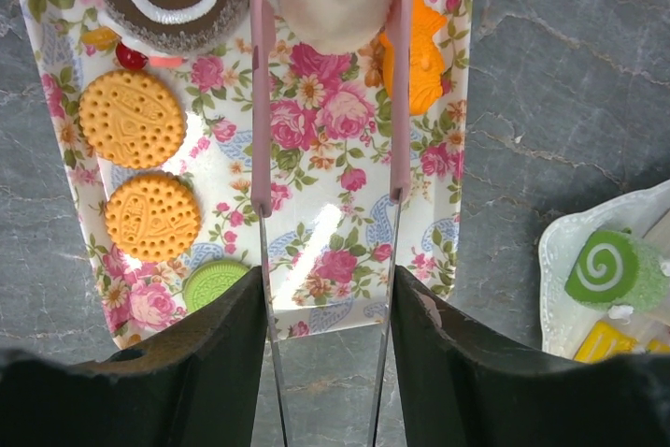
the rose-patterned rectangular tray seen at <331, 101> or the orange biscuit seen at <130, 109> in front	the orange biscuit
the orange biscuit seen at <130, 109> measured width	4.8 centimetres
